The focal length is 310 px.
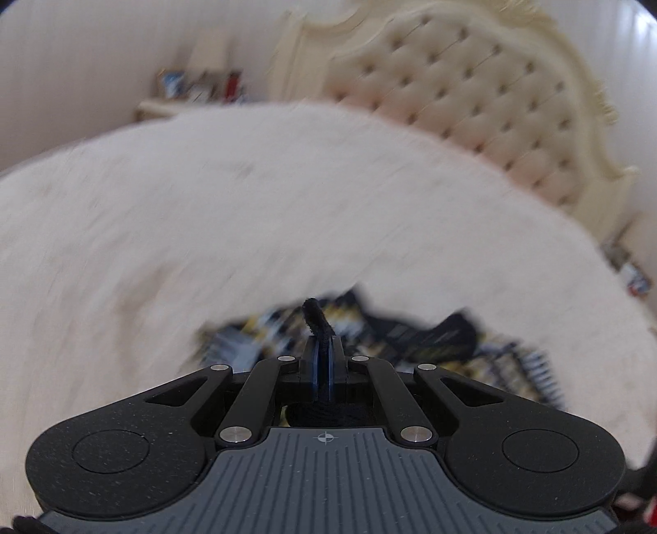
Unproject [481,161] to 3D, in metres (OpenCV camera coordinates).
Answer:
(0.565, -0.402, 0.922)

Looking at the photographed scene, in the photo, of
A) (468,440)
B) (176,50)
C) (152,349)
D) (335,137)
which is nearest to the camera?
(468,440)

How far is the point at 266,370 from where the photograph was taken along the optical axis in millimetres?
93

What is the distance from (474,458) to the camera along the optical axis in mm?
49

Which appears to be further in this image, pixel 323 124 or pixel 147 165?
pixel 323 124

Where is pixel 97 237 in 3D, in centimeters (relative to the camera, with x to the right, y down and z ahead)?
(-25.9, -4.3, 27.9)

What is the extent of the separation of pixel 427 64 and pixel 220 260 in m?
1.106

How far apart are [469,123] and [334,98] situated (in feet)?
1.812

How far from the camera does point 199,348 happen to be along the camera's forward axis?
0.234 m

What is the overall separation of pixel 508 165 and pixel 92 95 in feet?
5.494

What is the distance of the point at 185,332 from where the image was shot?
9.61 inches

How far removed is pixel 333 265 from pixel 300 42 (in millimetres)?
1157

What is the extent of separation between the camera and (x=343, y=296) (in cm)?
32.8

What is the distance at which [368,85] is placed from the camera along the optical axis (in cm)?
103.0

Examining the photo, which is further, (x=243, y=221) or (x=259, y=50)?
(x=259, y=50)

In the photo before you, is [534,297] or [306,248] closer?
[306,248]

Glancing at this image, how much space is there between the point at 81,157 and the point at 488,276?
75.7 centimetres

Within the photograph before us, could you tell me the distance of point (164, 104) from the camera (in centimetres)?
104.2

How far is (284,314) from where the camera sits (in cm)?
29.3

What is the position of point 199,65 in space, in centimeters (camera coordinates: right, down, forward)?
(-55.7, -94.5, 106.0)

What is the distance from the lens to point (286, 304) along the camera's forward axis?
30.2cm

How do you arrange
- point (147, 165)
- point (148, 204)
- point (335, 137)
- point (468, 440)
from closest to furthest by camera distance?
point (468, 440)
point (148, 204)
point (147, 165)
point (335, 137)

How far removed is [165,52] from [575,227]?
183.7cm
